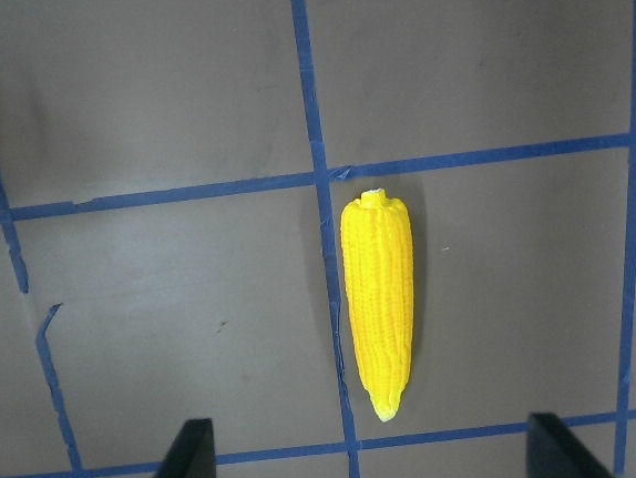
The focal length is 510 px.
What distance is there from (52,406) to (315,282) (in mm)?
255

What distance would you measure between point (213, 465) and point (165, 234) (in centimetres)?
27.9

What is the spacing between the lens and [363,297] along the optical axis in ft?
1.217

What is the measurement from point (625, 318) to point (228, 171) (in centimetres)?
34.5

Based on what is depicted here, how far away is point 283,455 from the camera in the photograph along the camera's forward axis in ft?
1.507

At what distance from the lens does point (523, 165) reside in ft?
1.256

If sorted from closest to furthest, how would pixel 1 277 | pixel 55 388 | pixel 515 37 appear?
1. pixel 515 37
2. pixel 1 277
3. pixel 55 388

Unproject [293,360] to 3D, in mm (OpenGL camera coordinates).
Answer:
(-21, -103, -433)

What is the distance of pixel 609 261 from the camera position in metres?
0.403

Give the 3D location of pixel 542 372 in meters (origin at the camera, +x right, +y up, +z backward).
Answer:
(0.192, -0.114, -0.432)

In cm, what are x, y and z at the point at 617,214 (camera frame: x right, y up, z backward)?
(23.4, 1.9, -39.2)

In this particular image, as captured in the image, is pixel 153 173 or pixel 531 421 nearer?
pixel 531 421

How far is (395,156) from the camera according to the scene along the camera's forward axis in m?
0.383

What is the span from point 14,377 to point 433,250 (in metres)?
0.367

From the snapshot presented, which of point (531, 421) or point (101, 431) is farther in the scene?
point (101, 431)

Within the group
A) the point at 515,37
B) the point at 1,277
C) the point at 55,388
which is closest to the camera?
the point at 515,37

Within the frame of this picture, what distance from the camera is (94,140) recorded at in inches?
15.08

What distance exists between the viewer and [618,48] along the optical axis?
1.175ft

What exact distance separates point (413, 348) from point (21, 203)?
1.085 ft

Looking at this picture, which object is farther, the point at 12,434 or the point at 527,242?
the point at 12,434

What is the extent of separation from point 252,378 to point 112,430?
0.135m

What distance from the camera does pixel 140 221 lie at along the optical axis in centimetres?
40.0

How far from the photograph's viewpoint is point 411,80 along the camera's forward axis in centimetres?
36.7
